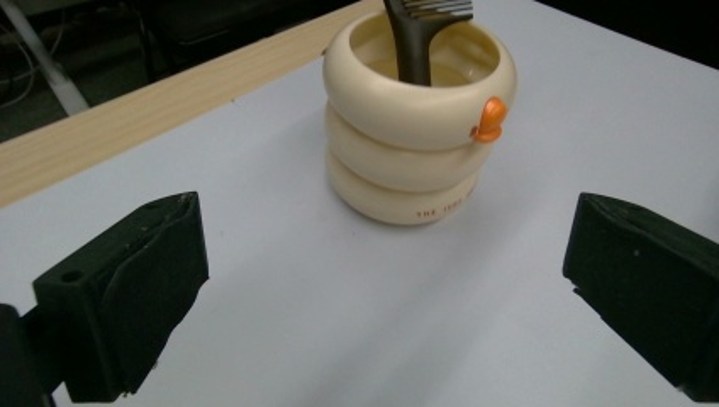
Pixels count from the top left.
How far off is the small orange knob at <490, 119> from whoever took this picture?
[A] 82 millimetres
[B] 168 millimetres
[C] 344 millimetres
B
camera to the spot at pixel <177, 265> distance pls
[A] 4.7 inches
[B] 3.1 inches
B
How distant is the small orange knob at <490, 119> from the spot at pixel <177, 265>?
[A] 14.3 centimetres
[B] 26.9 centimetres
A
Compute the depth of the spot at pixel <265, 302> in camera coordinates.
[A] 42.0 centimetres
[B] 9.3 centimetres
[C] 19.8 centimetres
C
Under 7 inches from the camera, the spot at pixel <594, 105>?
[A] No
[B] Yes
A
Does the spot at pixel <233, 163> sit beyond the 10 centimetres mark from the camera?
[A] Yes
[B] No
A
